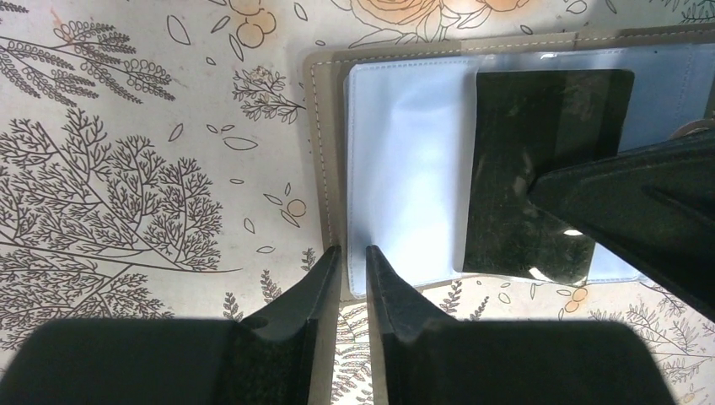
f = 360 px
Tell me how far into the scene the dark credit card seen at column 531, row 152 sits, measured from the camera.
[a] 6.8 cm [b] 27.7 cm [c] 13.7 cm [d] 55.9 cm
c

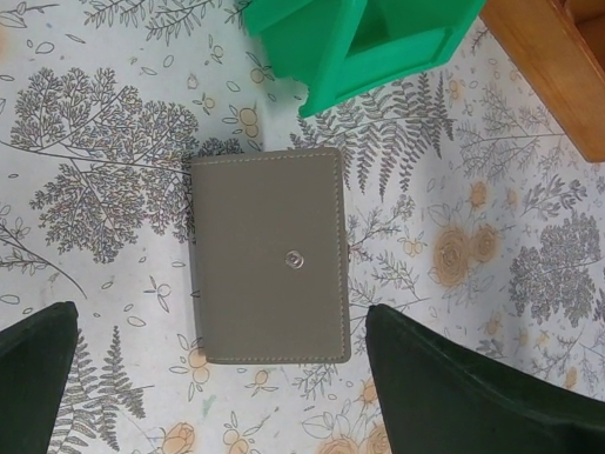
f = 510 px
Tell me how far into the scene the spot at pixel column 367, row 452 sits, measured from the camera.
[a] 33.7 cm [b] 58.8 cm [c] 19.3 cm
a

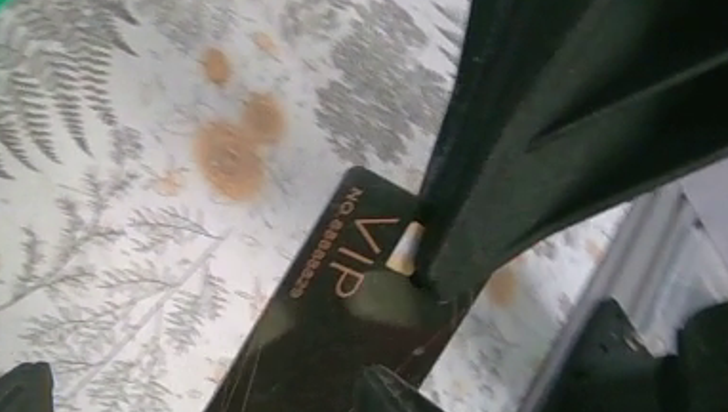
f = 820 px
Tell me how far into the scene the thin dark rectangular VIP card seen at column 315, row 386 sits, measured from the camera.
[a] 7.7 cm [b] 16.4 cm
b

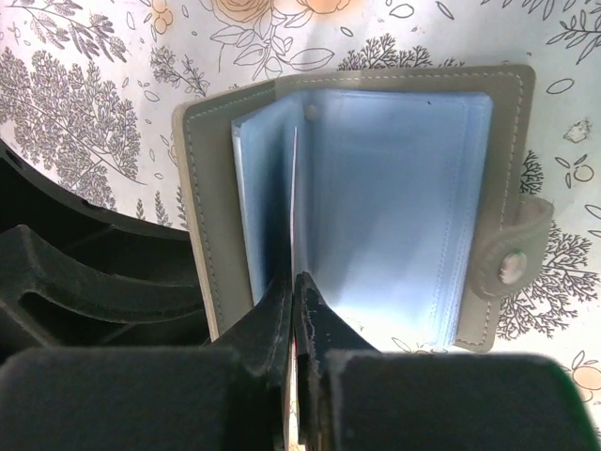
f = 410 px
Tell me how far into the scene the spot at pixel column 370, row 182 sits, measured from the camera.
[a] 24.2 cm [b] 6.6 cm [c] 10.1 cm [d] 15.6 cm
d

